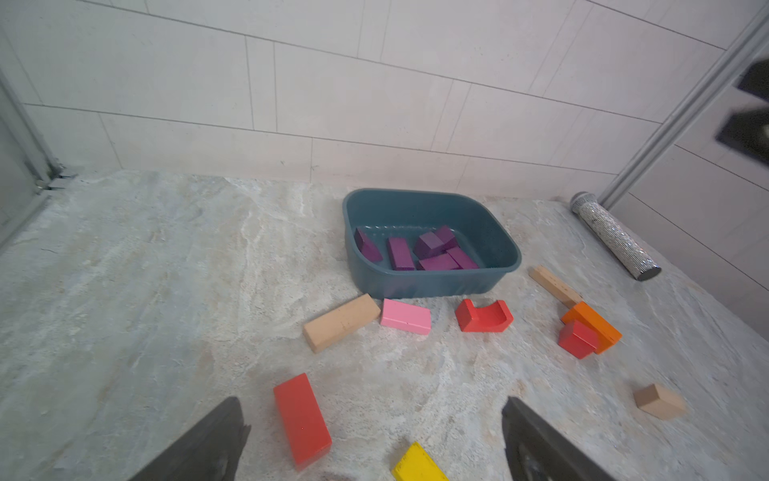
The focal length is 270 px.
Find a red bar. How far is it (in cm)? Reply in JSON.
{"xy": [302, 418], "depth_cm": 22.4}
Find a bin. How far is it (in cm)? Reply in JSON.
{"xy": [432, 285], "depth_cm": 32.9}
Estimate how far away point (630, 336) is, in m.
0.401
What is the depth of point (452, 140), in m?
0.557
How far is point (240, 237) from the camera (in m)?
0.354
